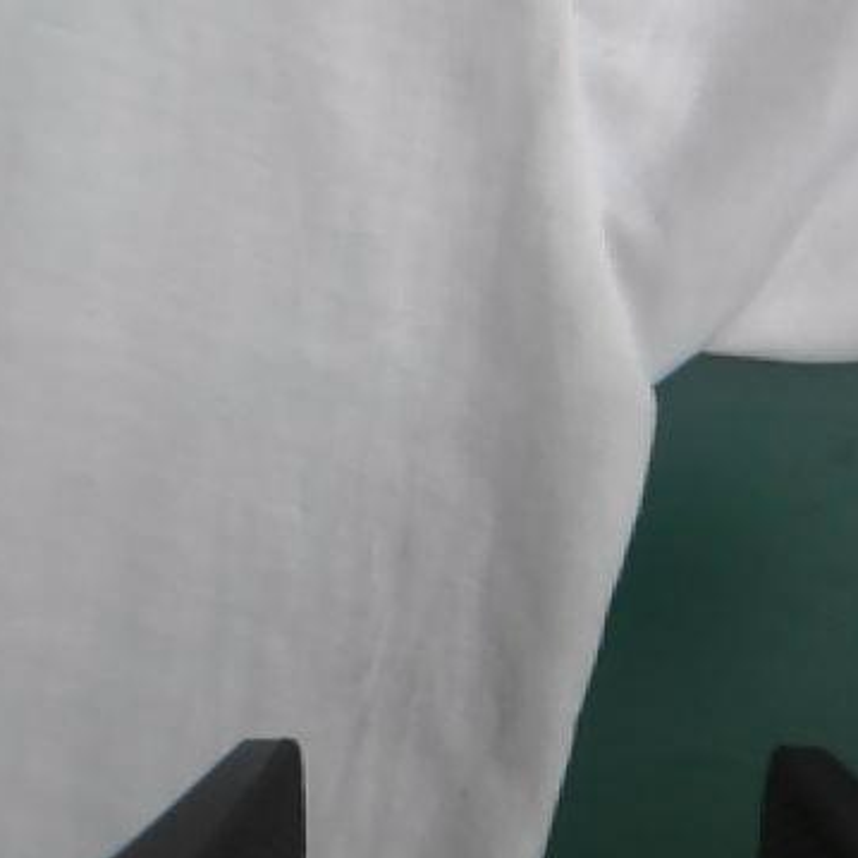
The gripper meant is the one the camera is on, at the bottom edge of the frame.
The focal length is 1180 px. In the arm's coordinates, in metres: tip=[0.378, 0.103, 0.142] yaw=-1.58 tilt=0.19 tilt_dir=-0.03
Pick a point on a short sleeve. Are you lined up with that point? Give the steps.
Short sleeve: pixel (837, 178)
Going straight down, the gripper lands at: (525, 657)
Error right in the picture ≈ 0.043 m
Error up in the picture ≈ 0.073 m
Picture right, in the arm's axes = (cos(yaw), sin(yaw)) = (cos(-1.58), sin(-1.58)) = (-0.009, -1.000)
Picture up, in the arm's axes = (-sin(yaw), cos(yaw)) = (1.000, -0.009)
Move = error right * picture right + error up * picture up = 0.043 * (-0.009, -1.000) + 0.073 * (1.000, -0.009) = (0.073, -0.044) m
Target = tip + move = (0.378, 0.103) + (0.073, -0.044) = (0.451, 0.059) m
Distance to move = sqrt(0.073^2 + (-0.044)^2) = 0.085 m
Lined up (within 0.02 m)? 0.085 >= 0.02, so no
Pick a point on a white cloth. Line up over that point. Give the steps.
White cloth: pixel (216, 345)
Going straight down, the gripper lands at: (525, 657)
Error right in the picture ≈ -0.047 m
Error up in the picture ≈ 0.048 m
Picture right, in the arm's axes = (cos(yaw), sin(yaw)) = (cos(-1.58), sin(-1.58)) = (-0.009, -1.000)
Picture up, in the arm's axes = (-sin(yaw), cos(yaw)) = (1.000, -0.009)
Move = error right * picture right + error up * picture up = -0.047 * (-0.009, -1.000) + 0.048 * (1.000, -0.009) = (0.048, 0.047) m
Target = tip + move = (0.378, 0.103) + (0.048, 0.047) = (0.426, 0.150) m
Distance to move = sqrt(0.048^2 + 0.047^2) = 0.067 m
Lined up before the move (within 0.02 m)? 0.067 >= 0.02, so no
